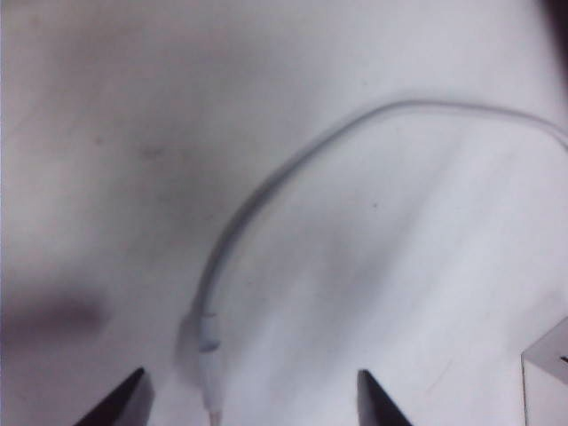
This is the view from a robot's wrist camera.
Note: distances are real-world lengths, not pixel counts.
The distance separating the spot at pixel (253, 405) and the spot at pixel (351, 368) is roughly 4.1 centimeters.
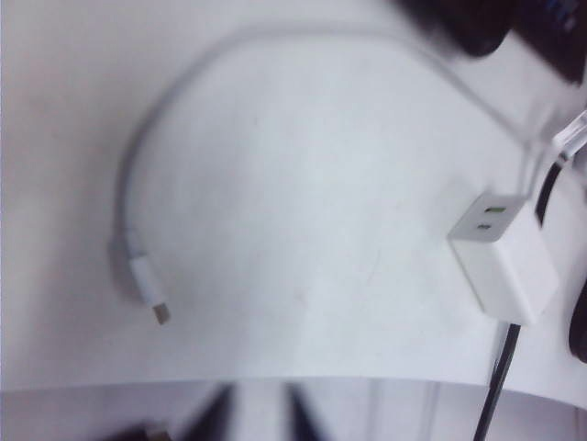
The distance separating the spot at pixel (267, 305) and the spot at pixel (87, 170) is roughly 9.0 centimeters.
